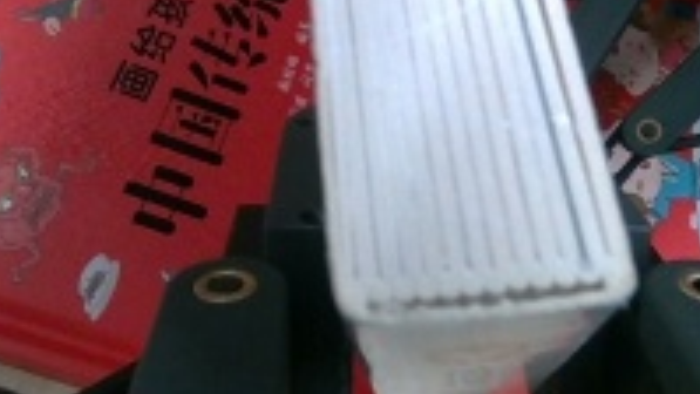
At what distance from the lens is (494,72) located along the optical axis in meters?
0.061

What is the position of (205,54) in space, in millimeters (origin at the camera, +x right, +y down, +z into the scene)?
(-35, -34, 181)

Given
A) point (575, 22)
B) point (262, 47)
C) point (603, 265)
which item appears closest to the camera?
point (603, 265)

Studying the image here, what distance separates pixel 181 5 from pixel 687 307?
147 mm

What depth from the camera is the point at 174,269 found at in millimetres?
161

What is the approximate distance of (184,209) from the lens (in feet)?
0.544

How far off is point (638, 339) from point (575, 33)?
0.341 ft

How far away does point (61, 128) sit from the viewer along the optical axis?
16.5 cm

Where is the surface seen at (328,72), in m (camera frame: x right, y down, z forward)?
(-0.002, -0.010, 0.062)

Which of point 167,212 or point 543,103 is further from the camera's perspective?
point 167,212

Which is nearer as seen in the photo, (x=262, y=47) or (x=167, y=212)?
(x=167, y=212)

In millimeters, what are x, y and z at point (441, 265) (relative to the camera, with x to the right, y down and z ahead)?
(7, 5, 55)

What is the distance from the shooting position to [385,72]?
61 mm

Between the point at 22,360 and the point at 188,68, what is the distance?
0.072m

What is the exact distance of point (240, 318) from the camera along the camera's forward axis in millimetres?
69

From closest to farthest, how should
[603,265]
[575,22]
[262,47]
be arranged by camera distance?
[603,265] < [575,22] < [262,47]

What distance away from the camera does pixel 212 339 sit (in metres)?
0.067

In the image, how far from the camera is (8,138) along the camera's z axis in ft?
0.529

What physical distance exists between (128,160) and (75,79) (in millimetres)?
23

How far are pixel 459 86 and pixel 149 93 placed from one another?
127 millimetres

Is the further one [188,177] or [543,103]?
[188,177]

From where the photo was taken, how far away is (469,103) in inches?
2.36
